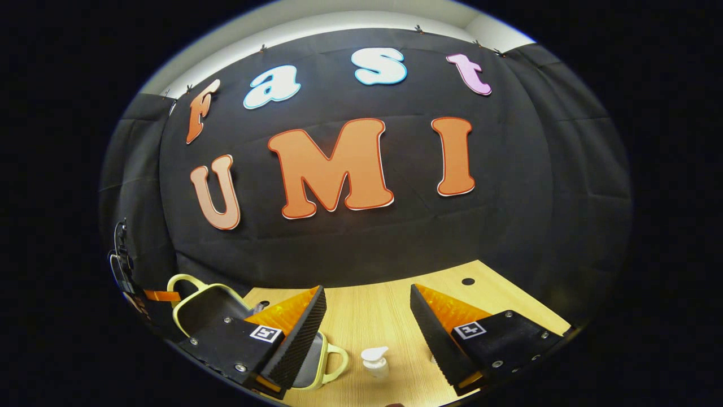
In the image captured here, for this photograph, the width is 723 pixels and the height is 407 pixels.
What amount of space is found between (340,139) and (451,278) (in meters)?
0.703

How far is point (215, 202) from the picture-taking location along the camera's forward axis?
51.7 centimetres

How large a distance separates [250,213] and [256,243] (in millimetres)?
132

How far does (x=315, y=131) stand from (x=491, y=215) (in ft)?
2.422

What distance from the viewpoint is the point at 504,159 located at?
1.784 feet

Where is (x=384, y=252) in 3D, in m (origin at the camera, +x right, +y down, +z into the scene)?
(0.082, 0.176, 0.627)

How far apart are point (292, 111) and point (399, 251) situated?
2.141 ft

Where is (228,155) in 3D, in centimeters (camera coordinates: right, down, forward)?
(-46.1, -21.1, 48.1)

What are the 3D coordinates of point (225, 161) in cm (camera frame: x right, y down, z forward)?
(-47.5, -18.6, 48.7)

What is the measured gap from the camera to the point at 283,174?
1.686 feet

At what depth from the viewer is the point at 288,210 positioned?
0.551 m

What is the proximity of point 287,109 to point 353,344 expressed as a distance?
830 mm

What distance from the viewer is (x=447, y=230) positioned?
61.4 cm

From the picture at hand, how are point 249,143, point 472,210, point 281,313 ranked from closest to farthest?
point 281,313 < point 249,143 < point 472,210

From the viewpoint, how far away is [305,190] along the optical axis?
1.753 ft

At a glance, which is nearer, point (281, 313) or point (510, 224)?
point (281, 313)

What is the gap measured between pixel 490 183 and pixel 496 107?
38.6 centimetres

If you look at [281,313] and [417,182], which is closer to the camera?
[281,313]

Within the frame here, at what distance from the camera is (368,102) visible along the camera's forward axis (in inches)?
18.62

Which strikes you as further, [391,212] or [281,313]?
[391,212]

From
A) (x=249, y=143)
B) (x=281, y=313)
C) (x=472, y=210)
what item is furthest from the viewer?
(x=472, y=210)

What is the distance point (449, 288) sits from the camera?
0.567 m

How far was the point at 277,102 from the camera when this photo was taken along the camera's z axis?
1.490ft
